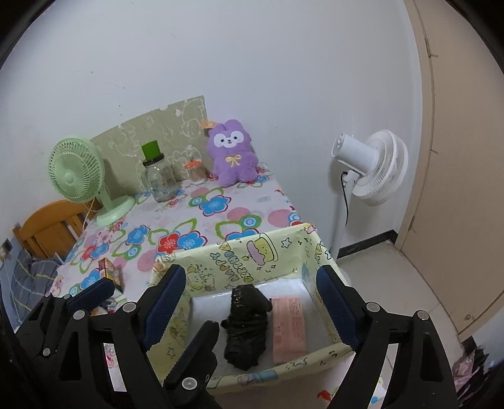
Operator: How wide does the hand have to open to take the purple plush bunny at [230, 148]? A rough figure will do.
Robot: 12 centimeters
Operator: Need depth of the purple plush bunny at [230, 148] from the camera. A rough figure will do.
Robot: 53 centimeters
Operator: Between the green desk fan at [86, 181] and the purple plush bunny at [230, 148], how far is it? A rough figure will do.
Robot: 43 centimeters
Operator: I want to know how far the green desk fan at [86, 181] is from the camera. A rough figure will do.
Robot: 39 centimeters
